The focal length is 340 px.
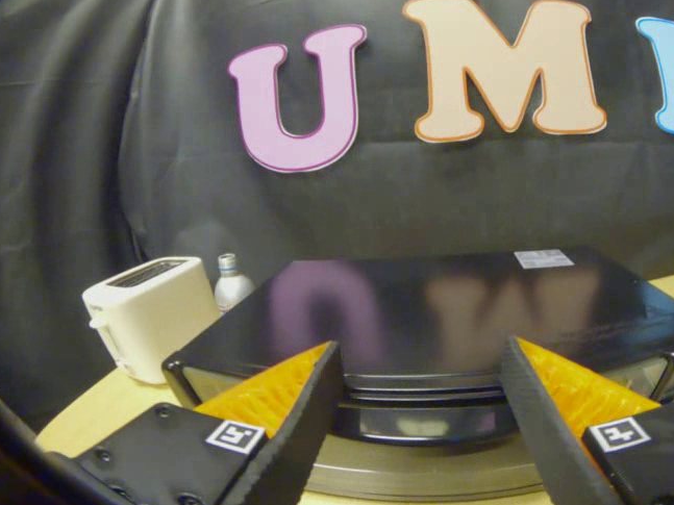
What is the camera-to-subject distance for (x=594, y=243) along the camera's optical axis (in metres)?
0.49

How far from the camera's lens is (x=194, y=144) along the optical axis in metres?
0.70

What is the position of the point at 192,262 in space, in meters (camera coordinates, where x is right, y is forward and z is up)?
(-0.241, 0.528, -0.025)

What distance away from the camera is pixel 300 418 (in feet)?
0.32

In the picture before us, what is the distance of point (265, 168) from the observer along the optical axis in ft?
2.19

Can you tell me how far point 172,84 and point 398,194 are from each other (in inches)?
25.52

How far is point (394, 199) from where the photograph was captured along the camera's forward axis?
0.59 meters

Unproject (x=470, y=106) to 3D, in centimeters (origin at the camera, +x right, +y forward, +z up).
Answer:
(21.0, 48.6, 27.9)

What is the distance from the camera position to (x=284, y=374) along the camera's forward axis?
0.419 feet

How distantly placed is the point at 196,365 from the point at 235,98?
658 millimetres

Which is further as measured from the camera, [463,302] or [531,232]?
[531,232]

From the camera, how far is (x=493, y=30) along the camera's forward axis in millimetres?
422

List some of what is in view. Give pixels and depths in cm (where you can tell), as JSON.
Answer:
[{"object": "small clear bottle", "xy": [230, 280]}, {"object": "white plastic toaster", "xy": [147, 313]}, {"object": "black boxy toaster oven", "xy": [446, 328], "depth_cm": 18.1}]

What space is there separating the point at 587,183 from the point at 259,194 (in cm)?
63.0

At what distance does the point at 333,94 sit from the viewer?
1.850 ft

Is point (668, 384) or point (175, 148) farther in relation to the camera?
point (175, 148)

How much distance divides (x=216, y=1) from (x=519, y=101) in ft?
2.53

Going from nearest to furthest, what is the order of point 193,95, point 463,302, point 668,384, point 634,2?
point 668,384, point 463,302, point 634,2, point 193,95
